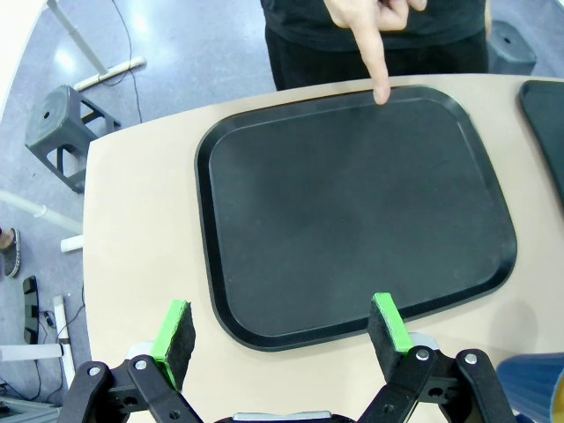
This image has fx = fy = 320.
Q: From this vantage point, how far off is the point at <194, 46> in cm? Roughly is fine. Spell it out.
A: one hundred fifty-four centimetres
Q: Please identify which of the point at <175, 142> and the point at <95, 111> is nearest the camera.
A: the point at <175, 142>
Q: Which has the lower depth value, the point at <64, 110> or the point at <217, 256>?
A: the point at <217, 256>
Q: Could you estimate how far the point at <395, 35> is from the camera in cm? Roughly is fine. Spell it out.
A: thirty-nine centimetres
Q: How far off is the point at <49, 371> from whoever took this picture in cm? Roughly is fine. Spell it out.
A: one hundred thirteen centimetres
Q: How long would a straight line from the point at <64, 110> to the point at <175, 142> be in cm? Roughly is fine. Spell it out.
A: one hundred four centimetres
